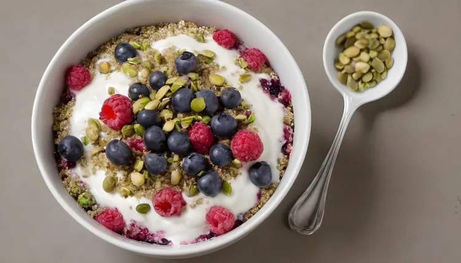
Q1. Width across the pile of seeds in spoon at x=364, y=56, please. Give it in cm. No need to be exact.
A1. 4

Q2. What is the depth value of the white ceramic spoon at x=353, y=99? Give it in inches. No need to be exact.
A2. 17

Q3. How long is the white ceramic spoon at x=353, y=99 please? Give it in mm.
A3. 144

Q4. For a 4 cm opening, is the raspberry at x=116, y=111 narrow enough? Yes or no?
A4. yes

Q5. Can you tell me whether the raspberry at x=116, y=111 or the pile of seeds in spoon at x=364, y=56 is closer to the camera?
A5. raspberry

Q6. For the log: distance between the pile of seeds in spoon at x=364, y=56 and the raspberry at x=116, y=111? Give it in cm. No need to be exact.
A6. 16

